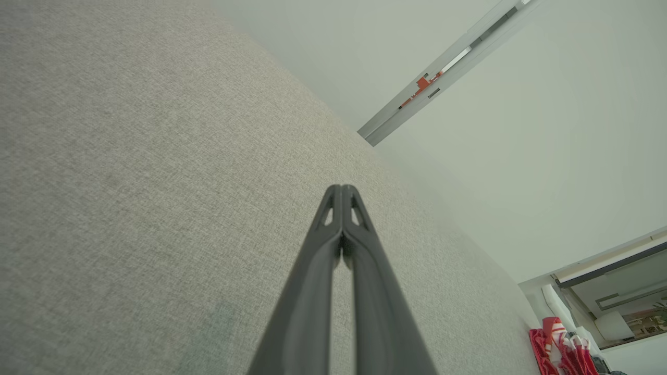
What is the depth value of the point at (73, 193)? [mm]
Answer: 132 millimetres
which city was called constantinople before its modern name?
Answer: istanbul
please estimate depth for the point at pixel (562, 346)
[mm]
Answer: 412 millimetres
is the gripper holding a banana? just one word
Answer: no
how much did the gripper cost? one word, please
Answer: unknown
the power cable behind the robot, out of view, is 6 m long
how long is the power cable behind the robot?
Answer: 6 m
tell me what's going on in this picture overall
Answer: a dark grey gripper with its tips together points out over a broad, greyish textured surface. beyond it are plain pale areas, with a narrow slot showing a bit of orange-red. some red and white items are bunched up near the lower right corner.
